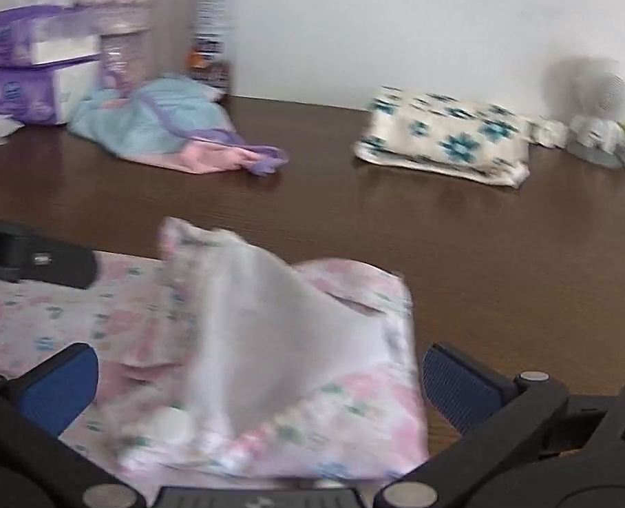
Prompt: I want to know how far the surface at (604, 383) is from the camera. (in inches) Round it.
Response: 9 in

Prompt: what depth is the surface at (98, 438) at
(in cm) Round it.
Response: 18 cm

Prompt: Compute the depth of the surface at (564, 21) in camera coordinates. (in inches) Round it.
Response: 23 in

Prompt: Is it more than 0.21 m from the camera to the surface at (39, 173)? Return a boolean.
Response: true

